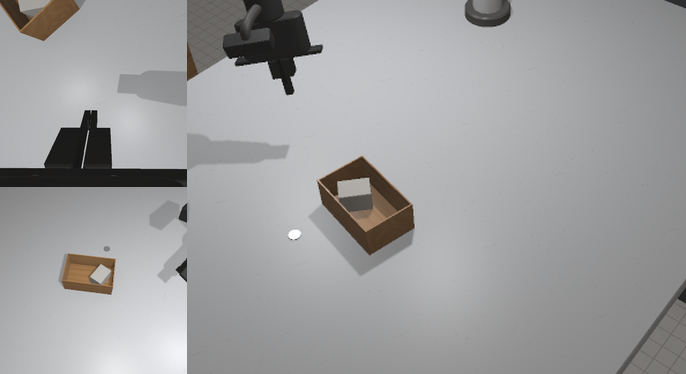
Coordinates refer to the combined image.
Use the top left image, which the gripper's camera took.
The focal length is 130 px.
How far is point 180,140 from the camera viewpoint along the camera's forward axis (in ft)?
0.69

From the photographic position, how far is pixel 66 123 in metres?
0.25

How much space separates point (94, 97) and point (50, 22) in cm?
13.4

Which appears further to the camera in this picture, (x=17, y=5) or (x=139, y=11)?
(x=17, y=5)

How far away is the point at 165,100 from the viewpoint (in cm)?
20.5

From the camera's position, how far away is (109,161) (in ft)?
0.21

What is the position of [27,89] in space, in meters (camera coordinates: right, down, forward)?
(-0.122, -0.007, 0.258)

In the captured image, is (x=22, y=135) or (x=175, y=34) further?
(x=22, y=135)

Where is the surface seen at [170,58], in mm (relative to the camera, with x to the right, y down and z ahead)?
(120, -55, 192)

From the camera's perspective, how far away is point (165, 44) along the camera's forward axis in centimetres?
19.1

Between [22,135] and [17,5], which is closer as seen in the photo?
[17,5]

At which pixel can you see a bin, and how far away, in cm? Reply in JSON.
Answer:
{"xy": [9, 1], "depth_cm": 20.6}

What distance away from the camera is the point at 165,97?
204 millimetres

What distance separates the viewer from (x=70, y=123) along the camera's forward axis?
251mm

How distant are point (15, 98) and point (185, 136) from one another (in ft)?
1.04

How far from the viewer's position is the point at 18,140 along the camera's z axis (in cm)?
28.4

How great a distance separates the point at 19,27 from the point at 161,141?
0.919 ft

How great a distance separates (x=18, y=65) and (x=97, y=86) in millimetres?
151
